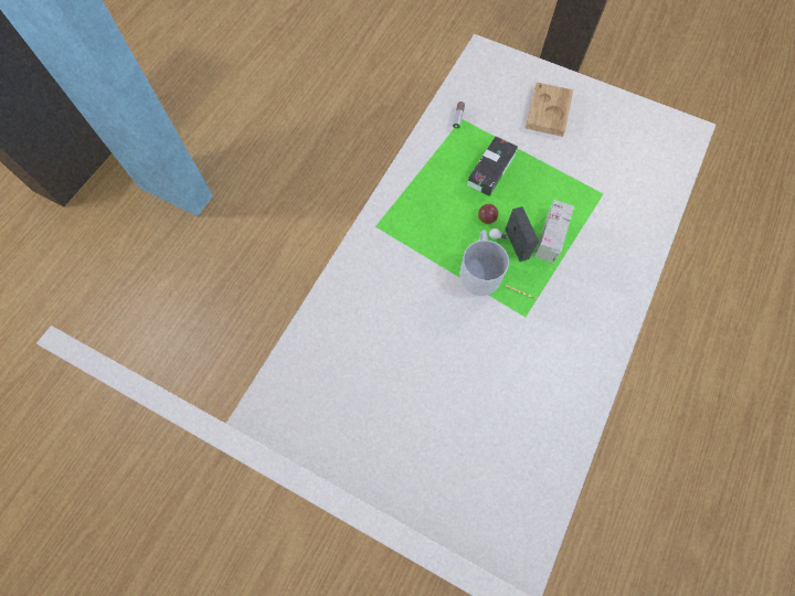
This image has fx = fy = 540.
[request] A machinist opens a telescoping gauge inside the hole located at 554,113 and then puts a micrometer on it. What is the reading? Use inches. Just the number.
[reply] 1.7
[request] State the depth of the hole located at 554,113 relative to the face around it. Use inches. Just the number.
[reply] 0.4
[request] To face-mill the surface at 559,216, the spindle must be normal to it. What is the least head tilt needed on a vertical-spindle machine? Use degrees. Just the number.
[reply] 0
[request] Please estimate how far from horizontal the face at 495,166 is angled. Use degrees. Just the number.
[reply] 0
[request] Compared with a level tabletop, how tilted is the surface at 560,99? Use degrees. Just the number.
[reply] 0
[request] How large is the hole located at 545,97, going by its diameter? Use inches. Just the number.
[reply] 1.0
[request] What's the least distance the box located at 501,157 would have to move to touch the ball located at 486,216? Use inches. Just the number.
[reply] 1.4
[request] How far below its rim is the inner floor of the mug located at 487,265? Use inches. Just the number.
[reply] 2.8
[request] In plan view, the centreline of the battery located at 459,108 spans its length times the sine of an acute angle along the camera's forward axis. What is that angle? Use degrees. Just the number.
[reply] 78
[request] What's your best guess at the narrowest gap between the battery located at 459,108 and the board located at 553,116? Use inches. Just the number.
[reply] 5.8
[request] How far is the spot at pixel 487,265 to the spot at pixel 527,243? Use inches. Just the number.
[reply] 3.9
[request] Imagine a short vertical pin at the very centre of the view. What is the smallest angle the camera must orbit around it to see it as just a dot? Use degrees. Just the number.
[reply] 22
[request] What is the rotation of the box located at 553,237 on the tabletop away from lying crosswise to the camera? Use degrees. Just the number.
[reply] 69
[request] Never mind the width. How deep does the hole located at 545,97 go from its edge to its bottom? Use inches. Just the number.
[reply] 0.3
